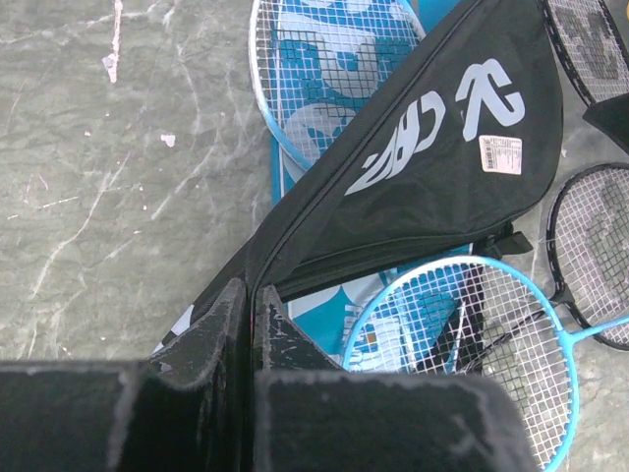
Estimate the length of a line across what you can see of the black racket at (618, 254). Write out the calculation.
True size ≈ 21.5 cm
Endpoints: (618, 163), (618, 348)
Apparent size = 348 - 163 = 185 px
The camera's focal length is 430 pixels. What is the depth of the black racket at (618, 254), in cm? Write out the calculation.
Depth = focal length × true size / apparent size = 430 × 21.5 / 185 = 50.0 cm
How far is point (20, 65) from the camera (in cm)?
33.3
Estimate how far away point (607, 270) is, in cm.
46.5
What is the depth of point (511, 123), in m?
0.41
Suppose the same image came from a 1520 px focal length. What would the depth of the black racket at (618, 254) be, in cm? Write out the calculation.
Depth = focal length × true size / apparent size = 1520 × 21.5 / 185 = 176.6 cm
